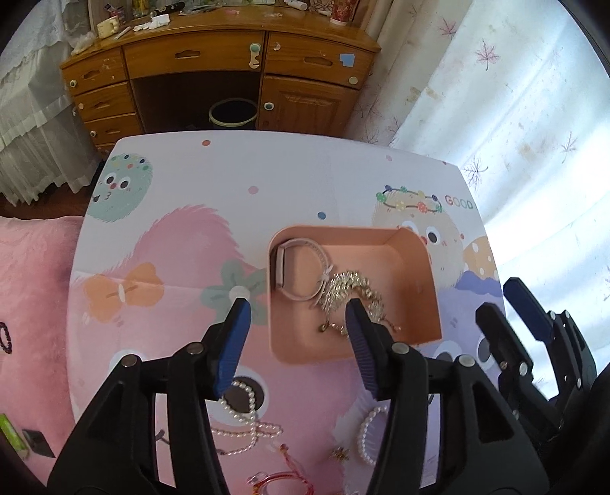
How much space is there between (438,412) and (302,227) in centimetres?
29.8

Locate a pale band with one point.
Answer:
[294, 267]

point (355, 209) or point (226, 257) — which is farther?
point (355, 209)

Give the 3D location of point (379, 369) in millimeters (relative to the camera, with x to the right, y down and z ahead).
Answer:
(27, 44, 67)

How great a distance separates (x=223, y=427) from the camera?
0.17m

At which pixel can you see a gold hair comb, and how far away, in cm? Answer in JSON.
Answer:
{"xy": [351, 289], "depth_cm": 24.6}

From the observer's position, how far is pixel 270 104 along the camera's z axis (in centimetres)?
72.3

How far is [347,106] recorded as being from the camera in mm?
731

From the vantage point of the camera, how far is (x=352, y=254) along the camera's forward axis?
27.0 cm

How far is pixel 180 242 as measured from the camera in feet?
0.79

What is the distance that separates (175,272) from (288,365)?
15.2cm

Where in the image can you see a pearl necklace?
[244, 415]

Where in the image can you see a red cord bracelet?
[282, 482]

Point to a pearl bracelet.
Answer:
[372,430]

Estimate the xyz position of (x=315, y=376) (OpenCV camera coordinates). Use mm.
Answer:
(16, 139, 208)

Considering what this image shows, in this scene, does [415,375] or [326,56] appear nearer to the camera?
[415,375]

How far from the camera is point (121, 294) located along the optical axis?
0.20 meters

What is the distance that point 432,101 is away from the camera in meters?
0.36

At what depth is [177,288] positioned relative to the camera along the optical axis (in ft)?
0.72

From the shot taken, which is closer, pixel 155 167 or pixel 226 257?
pixel 226 257

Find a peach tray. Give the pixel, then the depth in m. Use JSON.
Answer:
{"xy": [418, 248], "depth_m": 0.245}

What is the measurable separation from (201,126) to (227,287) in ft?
3.54

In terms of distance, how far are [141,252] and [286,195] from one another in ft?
0.62
